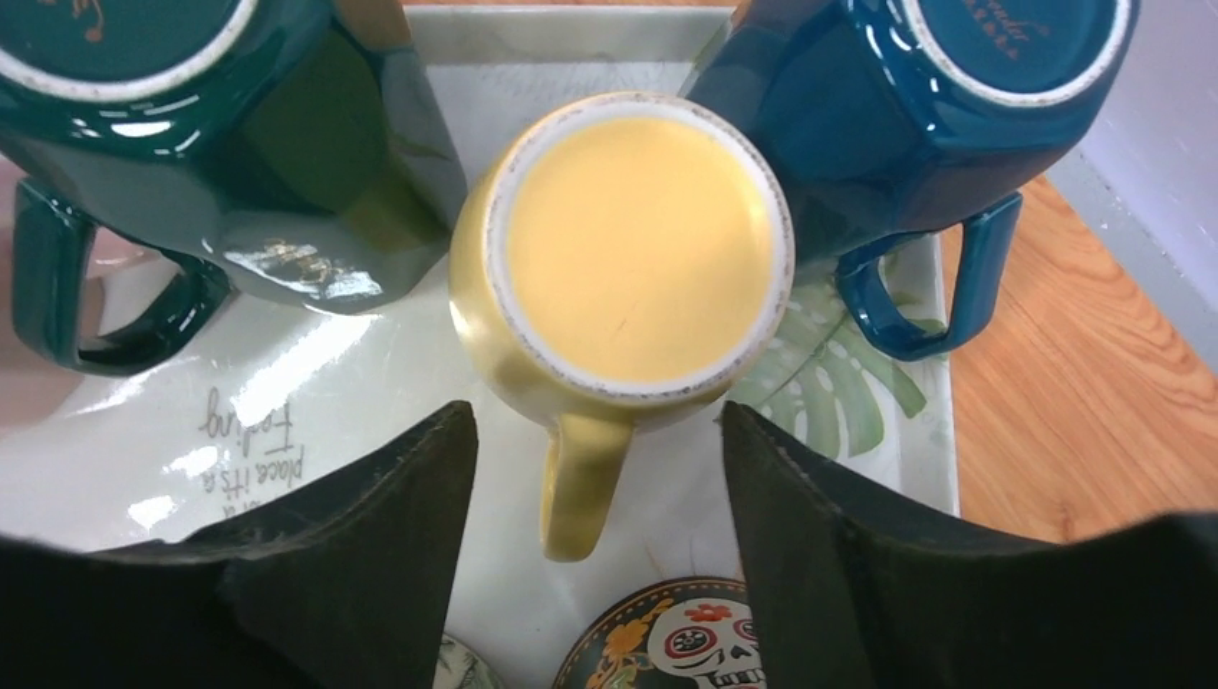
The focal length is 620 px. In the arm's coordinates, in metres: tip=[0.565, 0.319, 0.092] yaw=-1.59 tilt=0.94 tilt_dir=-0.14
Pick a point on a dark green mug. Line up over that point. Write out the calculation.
Dark green mug: at (226, 129)
Going straight down, the gripper lands at: (578, 415)
Gap right in the picture ≈ -0.062 m
Gap up in the picture ≈ 0.049 m
Picture right, in the arm's axes = (cos(yaw), sin(yaw)) = (cos(-1.59), sin(-1.59)) = (-0.019, -1.000)
Picture up, in the arm's axes = (-sin(yaw), cos(yaw)) = (1.000, -0.019)
Move = gap right × picture right + gap up × picture up = -0.062 × (-0.019, -1.000) + 0.049 × (1.000, -0.019) = (0.050, 0.061) m
Goal = tip + move = (0.565, 0.319) + (0.050, 0.061) = (0.615, 0.380) m
Distance to move = √(0.050² + 0.061²) = 0.079 m
Lined up before moving (within 0.02 m)? 0.079 ≥ 0.02, so no
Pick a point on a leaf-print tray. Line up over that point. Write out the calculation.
Leaf-print tray: at (293, 388)
Going straight down, the gripper lands at: (578, 415)
Gap right in the picture ≈ -0.086 m
Gap up in the picture ≈ 0.006 m
Picture right, in the arm's axes = (cos(yaw), sin(yaw)) = (cos(-1.59), sin(-1.59)) = (-0.019, -1.000)
Picture up, in the arm's axes = (-sin(yaw), cos(yaw)) = (1.000, -0.019)
Move = gap right × picture right + gap up × picture up = -0.086 × (-0.019, -1.000) + 0.006 × (1.000, -0.019) = (0.008, 0.086) m
Goal = tip + move = (0.565, 0.319) + (0.008, 0.086) = (0.573, 0.405) m
Distance to move = √(0.008² + 0.086²) = 0.086 m
Lined up before moving (within 0.02 m)? 0.086 ≥ 0.02, so no
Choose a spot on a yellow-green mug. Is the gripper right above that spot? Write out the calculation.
Yellow-green mug: at (624, 254)
Going straight down, the gripper lands at: (578, 415)
Gap right in the picture ≈ 0.002 m
Gap up in the picture ≈ 0.030 m
Picture right, in the arm's axes = (cos(yaw), sin(yaw)) = (cos(-1.59), sin(-1.59)) = (-0.019, -1.000)
Picture up, in the arm's axes = (-sin(yaw), cos(yaw)) = (1.000, -0.019)
Move = gap right × picture right + gap up × picture up = 0.002 × (-0.019, -1.000) + 0.030 × (1.000, -0.019) = (0.030, -0.003) m
Goal = tip + move = (0.565, 0.319) + (0.030, -0.003) = (0.595, 0.316) m
Distance to move = √(0.030² + (-0.003)²) = 0.030 m
Lined up (within 0.02 m)? 0.030 ≥ 0.02, so no
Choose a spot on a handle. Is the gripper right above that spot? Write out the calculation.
Handle: at (898, 338)
Going straight down, the gripper lands at: (578, 415)
Gap right in the picture ≈ 0.112 m
Gap up in the picture ≈ 0.021 m
Picture right, in the arm's axes = (cos(yaw), sin(yaw)) = (cos(-1.59), sin(-1.59)) = (-0.019, -1.000)
Picture up, in the arm's axes = (-sin(yaw), cos(yaw)) = (1.000, -0.019)
Move = gap right × picture right + gap up × picture up = 0.112 × (-0.019, -1.000) + 0.021 × (1.000, -0.019) = (0.019, -0.112) m
Goal = tip + move = (0.565, 0.319) + (0.019, -0.112) = (0.584, 0.207) m
Distance to move = √(0.019² + (-0.112)²) = 0.114 m
Lined up (within 0.02 m)? 0.114 ≥ 0.02, so no
